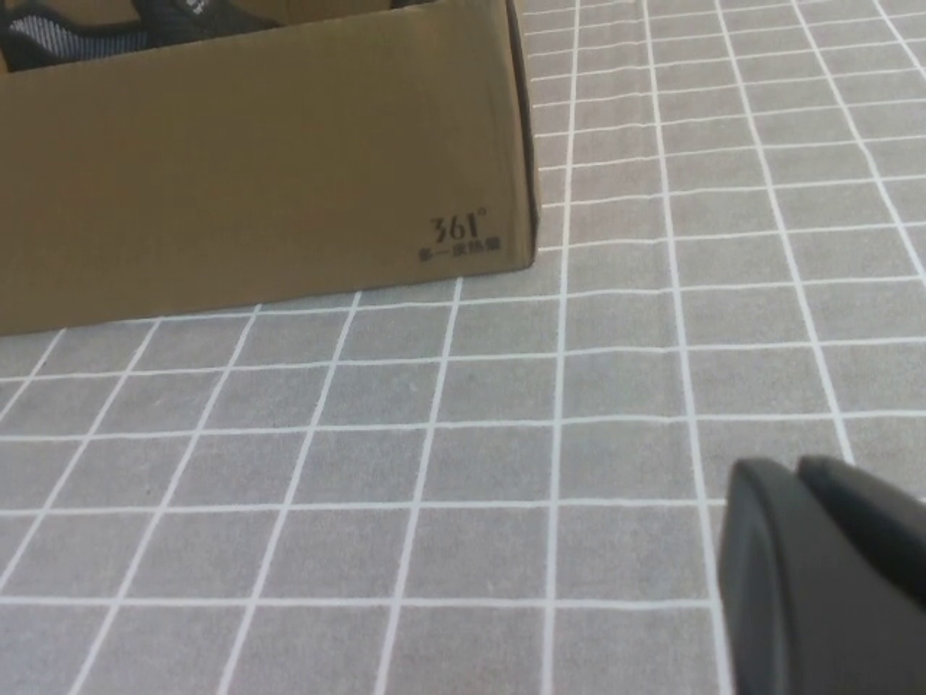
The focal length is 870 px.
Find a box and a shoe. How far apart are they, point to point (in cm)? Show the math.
Box: at (342, 151), depth ≈ 35.5 cm
Shoe: at (175, 22), depth ≈ 46.0 cm
Offset across the image ≈ 13.5 cm
Depth offset = 46.0 − 35.5 = 10.5 cm
Distance = √(offset across the image² + depth offset²) = √(13.5² + 10.5²) = 17.1 cm
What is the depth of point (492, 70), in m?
0.334
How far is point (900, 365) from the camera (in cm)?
31.7
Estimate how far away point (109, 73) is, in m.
0.333
